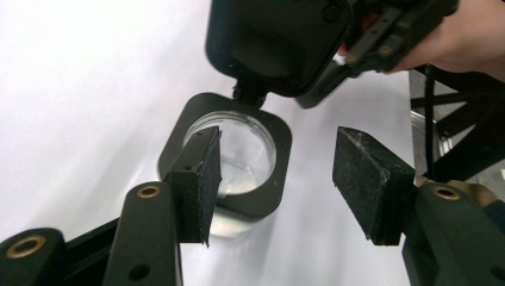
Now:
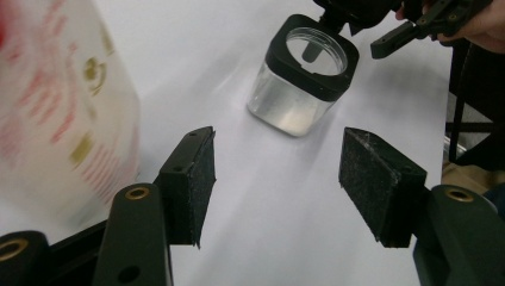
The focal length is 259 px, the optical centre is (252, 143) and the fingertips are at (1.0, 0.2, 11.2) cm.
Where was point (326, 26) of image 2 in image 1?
[243, 102]
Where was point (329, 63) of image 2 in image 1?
[257, 154]
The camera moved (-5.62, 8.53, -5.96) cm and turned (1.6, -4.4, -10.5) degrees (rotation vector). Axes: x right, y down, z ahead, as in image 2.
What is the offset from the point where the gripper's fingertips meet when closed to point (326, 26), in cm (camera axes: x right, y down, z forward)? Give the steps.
Match in image 1: (243, 102)
Lens distortion: small
Without the rotation = (243, 102) rotated by (-1.6, 4.4, 10.5) degrees = (270, 110)
Shift in y = 110 - 26 = 84 px
Pixels from centre = 110 - 143 = -33 px
Depth = (focal length * move down - pixels from centre * move ahead) / shift = (259 * 8.53 - (-33) * (-5.96)) / 84 = (2209.27 - 196.68) / 84 = 2012.59 / 84 = 24.0 cm
Right of the camera = (x - centre x) * depth / focal length = (326 - 252) * 24.0 / 259 = 6.9 cm
Down from the camera = (y - centre y) * depth / focal length = (26 - 143) * 24.0 / 259 = -10.8 cm
Offset = (right, down, depth) - fingertips = (6.9, -10.8, 24.0) - (1.0, 0.2, 11.2) = (5.9, -11.0, 12.8) cm
Would the fingertips close on that exact spot? no
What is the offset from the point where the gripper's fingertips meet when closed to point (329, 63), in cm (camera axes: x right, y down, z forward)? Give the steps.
Match in image 1: (257, 154)
Lens distortion: small
Without the rotation = (257, 154) rotated by (-1.6, 4.4, 10.5) degrees = (274, 164)
Shift in y = 164 - 63 = 101 px
Pixels from centre = 164 - 143 = 21 px
Depth = (focal length * move down - pixels from centre * move ahead) / shift = (259 * 8.53 - 21 * (-5.96)) / 101 = (2209.27 - (-125.16)) / 101 = 2334.43 / 101 = 23.1 cm
Right of the camera = (x - centre x) * depth / focal length = (329 - 252) * 23.1 / 259 = 6.9 cm
Down from the camera = (y - centre y) * depth / focal length = (63 - 143) * 23.1 / 259 = -7.1 cm
Offset = (right, down, depth) - fingertips = (6.9, -7.1, 23.1) - (1.0, 0.2, 11.2) = (5.9, -7.3, 11.9) cm
Would the fingertips close on that exact spot? no
